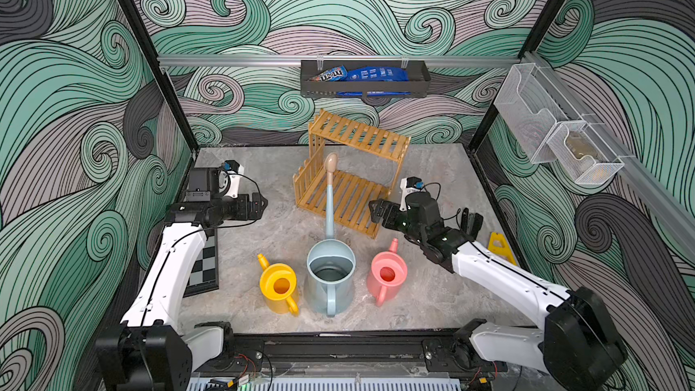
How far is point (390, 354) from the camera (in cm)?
75.7
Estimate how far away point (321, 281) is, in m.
0.672
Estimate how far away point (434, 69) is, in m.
1.022
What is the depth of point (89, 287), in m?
0.712
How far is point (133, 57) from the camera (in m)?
0.889
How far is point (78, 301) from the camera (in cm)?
68.3
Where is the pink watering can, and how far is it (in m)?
(387, 271), 0.795 m
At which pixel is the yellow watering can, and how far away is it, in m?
(278, 281), 0.764 m
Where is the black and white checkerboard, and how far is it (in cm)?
(204, 277), 84.7 cm
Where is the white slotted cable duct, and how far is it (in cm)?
(250, 389), 70.6 cm
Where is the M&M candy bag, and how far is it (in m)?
(338, 74), 0.934 m
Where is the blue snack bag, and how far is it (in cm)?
(363, 73), 94.3 cm
